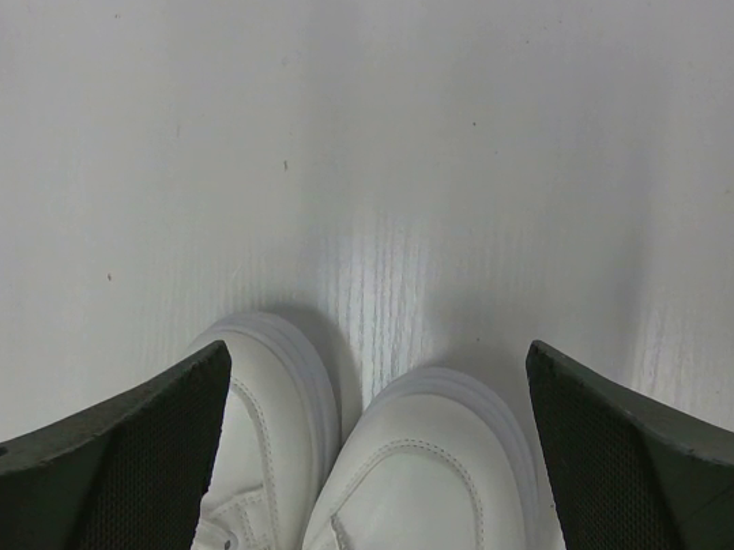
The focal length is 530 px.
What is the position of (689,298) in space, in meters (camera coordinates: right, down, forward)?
(0.119, 0.009, 0.191)

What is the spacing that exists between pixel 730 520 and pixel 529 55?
0.190 m

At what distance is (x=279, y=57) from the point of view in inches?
9.77

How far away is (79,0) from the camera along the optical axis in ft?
0.953

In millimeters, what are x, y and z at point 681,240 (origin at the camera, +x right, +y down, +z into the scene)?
(116, -13, 192)

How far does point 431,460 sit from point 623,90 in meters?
0.154

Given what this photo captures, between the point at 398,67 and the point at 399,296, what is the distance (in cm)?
9.8

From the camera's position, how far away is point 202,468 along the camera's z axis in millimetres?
127

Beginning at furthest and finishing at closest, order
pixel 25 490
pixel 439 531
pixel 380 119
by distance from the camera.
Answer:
pixel 380 119
pixel 439 531
pixel 25 490

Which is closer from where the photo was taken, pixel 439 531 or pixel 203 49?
pixel 439 531

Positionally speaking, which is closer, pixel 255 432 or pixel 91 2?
pixel 255 432

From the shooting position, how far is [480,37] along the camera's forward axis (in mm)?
216

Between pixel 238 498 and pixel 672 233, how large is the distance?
0.624 ft

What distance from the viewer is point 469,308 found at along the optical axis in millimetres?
220

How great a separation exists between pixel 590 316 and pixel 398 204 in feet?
0.297

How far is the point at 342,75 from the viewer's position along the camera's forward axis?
0.237 metres

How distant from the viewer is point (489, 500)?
0.591ft

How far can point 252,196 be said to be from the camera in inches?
10.05

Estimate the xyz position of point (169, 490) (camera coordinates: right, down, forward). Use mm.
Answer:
(-40, 44, 108)

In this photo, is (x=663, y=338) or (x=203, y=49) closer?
(x=663, y=338)

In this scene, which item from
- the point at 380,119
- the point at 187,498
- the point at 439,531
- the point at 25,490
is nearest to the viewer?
the point at 25,490

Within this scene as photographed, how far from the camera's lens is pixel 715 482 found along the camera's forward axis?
0.063m

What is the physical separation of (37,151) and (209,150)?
11.6 cm
